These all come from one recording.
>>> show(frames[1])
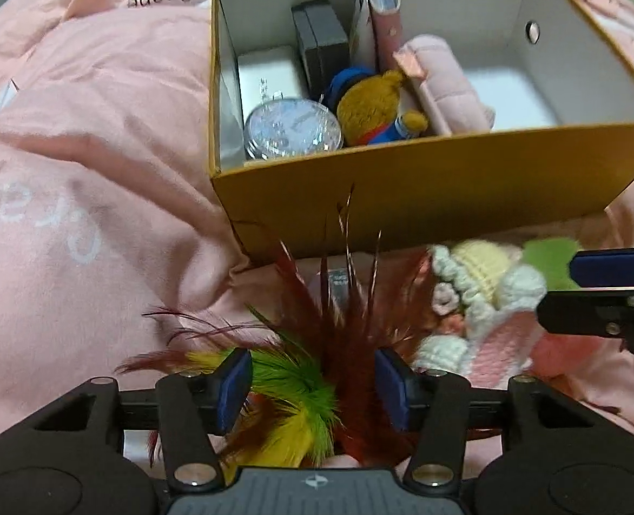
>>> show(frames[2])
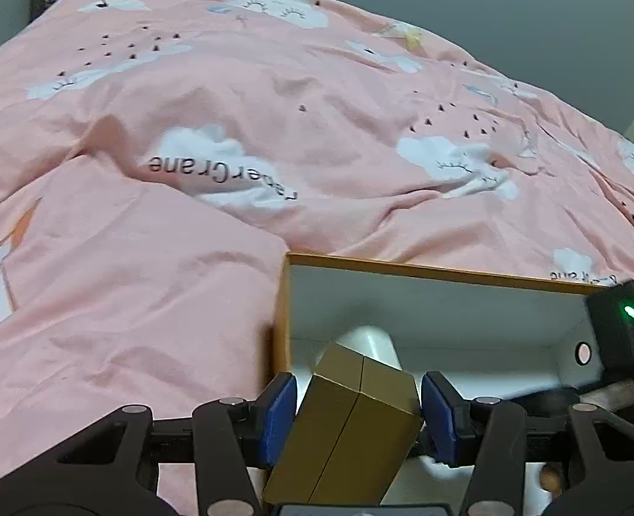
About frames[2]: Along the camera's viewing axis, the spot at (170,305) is 12 inches out.
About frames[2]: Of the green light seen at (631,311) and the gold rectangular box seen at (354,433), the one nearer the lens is the gold rectangular box.
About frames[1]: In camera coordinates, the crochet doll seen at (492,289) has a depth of 8 inches.
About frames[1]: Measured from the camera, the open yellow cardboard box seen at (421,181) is 8 inches away.
